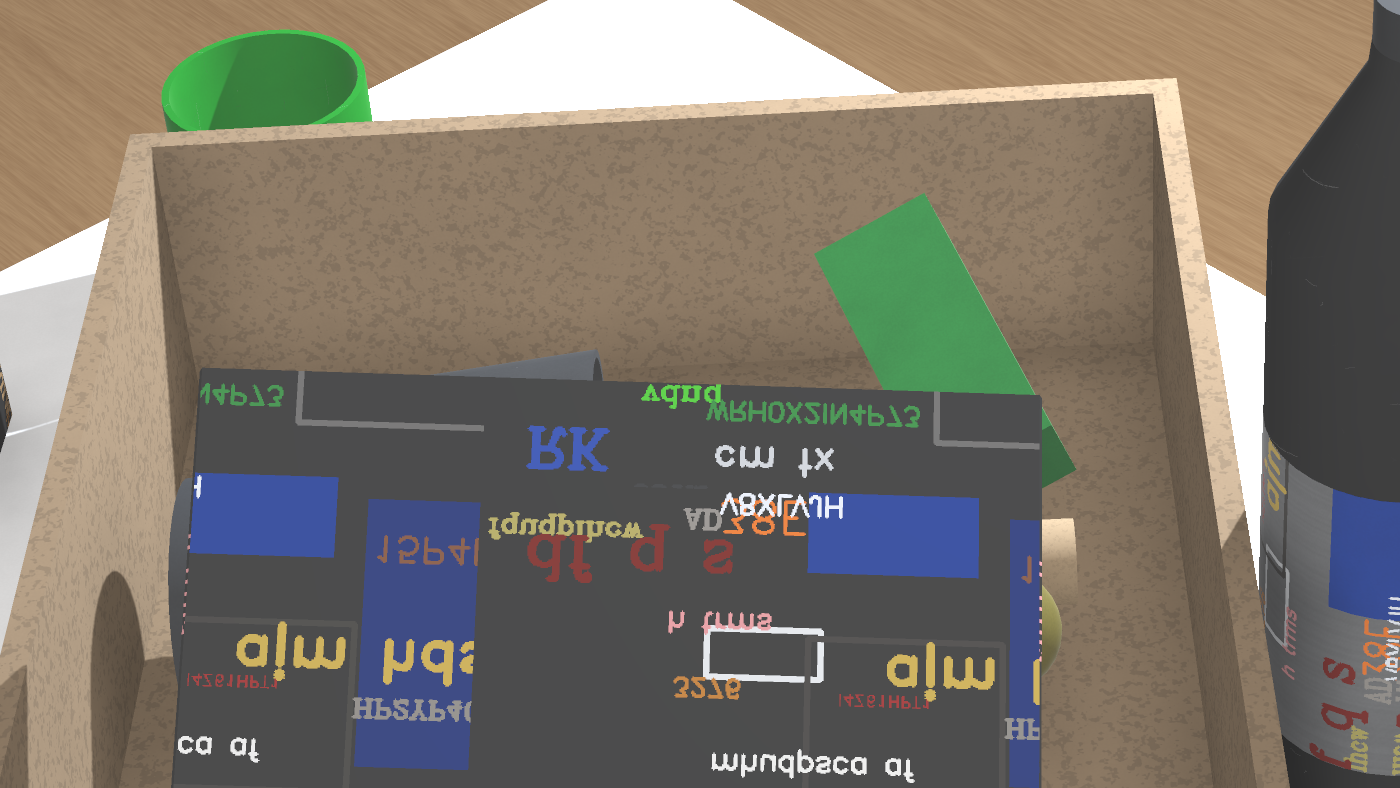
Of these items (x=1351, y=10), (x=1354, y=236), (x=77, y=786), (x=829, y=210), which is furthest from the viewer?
(x=1351, y=10)

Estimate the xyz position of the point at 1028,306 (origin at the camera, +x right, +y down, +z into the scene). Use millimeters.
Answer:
(129, -34, 1442)

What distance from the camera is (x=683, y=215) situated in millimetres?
1418

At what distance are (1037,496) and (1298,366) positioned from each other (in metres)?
0.089

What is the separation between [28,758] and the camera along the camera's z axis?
3.822 feet

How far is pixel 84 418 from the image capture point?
4.166 feet

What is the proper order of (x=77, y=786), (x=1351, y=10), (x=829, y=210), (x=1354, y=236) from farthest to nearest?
(x=1351, y=10), (x=829, y=210), (x=77, y=786), (x=1354, y=236)

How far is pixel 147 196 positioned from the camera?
4.563 feet

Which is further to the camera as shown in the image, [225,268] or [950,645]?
[225,268]

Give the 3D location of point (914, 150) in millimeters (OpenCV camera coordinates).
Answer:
(82, -93, 1398)

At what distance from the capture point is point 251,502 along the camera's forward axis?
1.115 m

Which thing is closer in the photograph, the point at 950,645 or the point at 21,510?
the point at 950,645

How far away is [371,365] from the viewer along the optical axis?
1465 mm

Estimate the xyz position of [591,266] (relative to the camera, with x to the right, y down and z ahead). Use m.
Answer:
(-0.042, -0.050, 1.434)

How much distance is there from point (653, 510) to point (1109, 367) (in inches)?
14.59

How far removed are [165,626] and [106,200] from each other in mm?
1695

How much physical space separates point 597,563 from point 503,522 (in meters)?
0.031

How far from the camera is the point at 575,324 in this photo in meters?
1.451

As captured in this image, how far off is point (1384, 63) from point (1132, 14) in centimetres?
206.8

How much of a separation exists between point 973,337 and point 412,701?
303 millimetres

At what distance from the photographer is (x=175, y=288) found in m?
1.435

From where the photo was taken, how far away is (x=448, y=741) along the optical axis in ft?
3.596

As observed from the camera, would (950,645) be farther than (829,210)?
No
